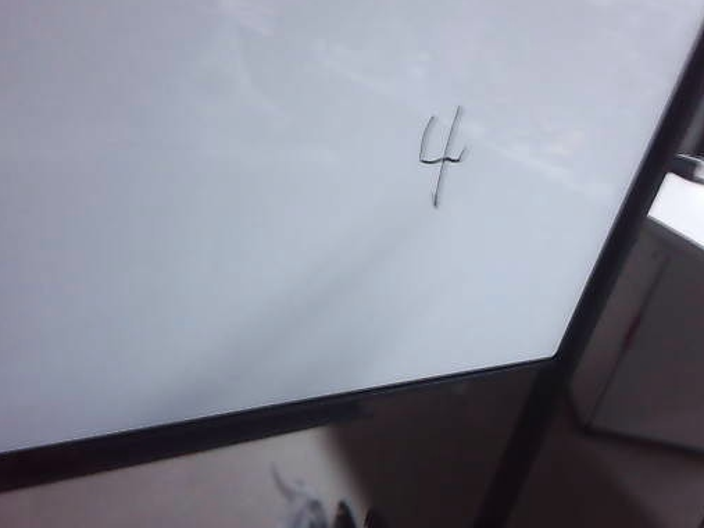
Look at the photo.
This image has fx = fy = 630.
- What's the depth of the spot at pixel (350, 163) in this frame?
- Roughly 52.8 centimeters
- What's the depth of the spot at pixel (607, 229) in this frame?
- Roughly 74.6 centimeters
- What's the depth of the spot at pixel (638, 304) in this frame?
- Roughly 161.2 centimeters
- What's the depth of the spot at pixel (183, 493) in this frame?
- Roughly 141.1 centimeters
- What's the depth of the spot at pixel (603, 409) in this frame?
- Roughly 177.8 centimeters
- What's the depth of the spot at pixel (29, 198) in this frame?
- Roughly 43.0 centimeters
